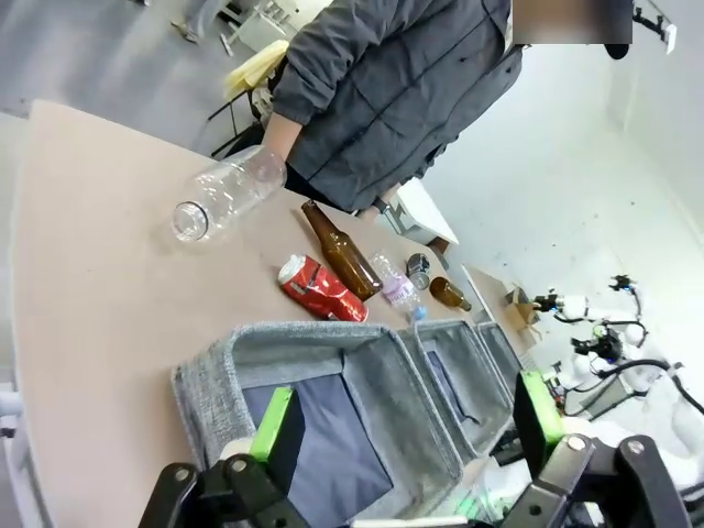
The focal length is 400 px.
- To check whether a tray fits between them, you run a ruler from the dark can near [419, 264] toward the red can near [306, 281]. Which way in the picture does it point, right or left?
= left
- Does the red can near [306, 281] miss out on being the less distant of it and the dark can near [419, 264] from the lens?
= no
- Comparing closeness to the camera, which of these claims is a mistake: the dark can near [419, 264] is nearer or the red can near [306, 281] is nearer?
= the dark can is nearer
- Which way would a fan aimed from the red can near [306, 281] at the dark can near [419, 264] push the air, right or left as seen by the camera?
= right
